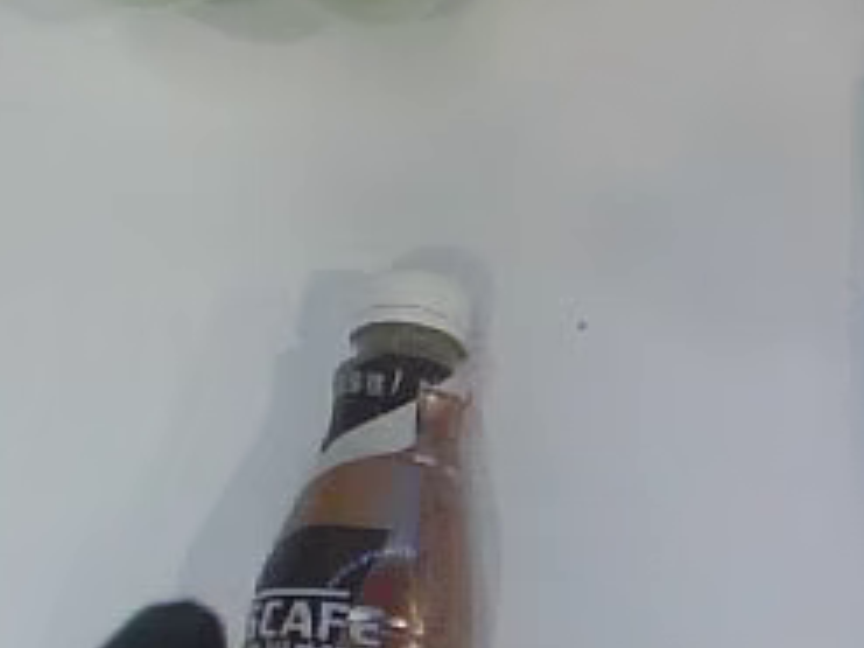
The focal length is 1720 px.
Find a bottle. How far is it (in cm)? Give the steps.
Position in the image: (362, 614)
Endpoints: (265, 572), (470, 601)
Size in the image = √((470 - 265)² + (601 - 572)²) = 207 px
Actual size ≈ 5.3 cm
Distance = focal length · actual size / size in the image = 1720 · 5.3 / 207 = 44.0 cm
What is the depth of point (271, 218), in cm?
51.2
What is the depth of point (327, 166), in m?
0.521
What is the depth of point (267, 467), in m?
0.487
